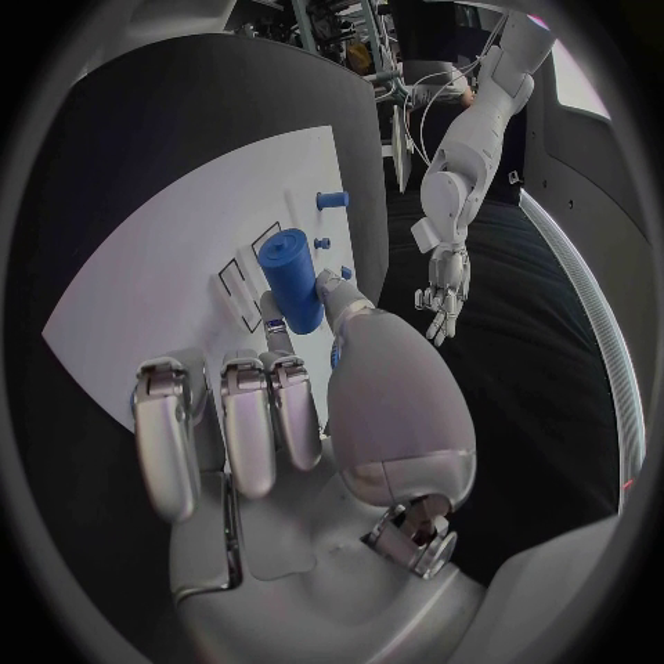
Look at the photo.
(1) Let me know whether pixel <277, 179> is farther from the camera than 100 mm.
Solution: Yes.
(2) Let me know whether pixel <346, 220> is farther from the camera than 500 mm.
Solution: No.
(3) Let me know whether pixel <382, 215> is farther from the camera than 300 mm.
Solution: Yes.
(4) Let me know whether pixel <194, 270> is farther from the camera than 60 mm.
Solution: Yes.
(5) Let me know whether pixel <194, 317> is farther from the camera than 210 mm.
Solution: No.
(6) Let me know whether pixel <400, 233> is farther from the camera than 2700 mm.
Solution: No.
